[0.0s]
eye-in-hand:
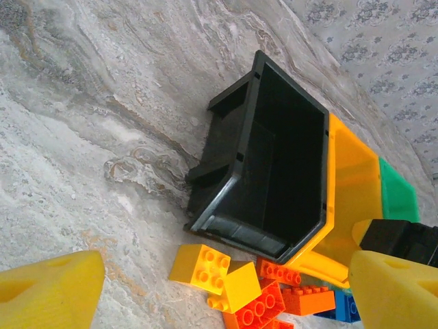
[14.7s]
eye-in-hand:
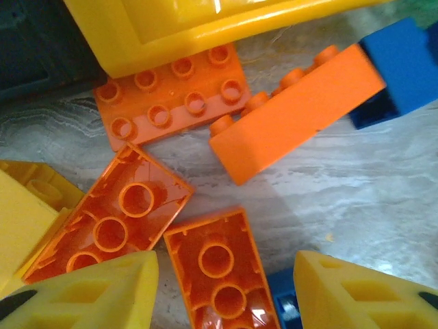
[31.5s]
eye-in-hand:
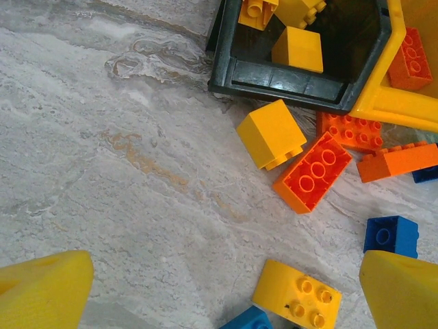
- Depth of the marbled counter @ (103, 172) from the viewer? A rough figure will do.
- 19 cm
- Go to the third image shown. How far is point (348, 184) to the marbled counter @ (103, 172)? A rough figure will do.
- 20 cm
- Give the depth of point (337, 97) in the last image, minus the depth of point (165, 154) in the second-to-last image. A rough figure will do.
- 9 cm
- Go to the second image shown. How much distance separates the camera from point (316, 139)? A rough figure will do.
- 12 cm
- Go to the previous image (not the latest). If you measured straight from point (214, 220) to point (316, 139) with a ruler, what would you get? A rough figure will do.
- 6 cm
